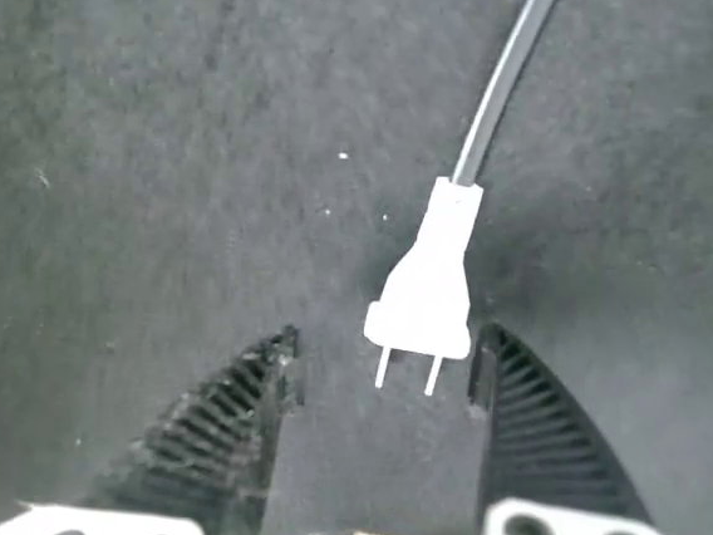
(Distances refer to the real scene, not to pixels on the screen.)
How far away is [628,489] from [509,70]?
7.5 centimetres

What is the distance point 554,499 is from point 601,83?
0.076m

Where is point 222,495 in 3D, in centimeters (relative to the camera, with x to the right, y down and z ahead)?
(-2.0, 3.3, 8.4)

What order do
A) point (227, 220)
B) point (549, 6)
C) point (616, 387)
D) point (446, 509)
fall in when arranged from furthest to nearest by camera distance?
point (446, 509) → point (616, 387) → point (227, 220) → point (549, 6)

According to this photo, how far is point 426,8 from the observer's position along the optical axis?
0.340 ft

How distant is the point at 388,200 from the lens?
0.404ft

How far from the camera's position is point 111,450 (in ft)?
0.547

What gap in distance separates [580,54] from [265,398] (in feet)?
0.283

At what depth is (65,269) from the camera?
5.27 inches

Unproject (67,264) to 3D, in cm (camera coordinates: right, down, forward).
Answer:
(-6.8, -0.1, 13.3)

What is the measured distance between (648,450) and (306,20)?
0.143 meters

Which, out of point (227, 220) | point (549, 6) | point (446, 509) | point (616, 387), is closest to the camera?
point (549, 6)

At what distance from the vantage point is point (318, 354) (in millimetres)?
145

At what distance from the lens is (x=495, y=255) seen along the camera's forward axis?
5.09 inches

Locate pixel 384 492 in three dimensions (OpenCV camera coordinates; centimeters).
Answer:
(0.9, 6.8, 17.3)

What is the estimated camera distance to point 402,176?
0.120m

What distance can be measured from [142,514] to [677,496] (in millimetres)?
157

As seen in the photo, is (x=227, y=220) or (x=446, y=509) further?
(x=446, y=509)

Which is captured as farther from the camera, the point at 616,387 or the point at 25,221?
the point at 616,387

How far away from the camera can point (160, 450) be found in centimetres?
8.9

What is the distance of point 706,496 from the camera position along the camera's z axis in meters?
0.170

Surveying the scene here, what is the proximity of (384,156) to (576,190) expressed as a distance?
0.135 ft
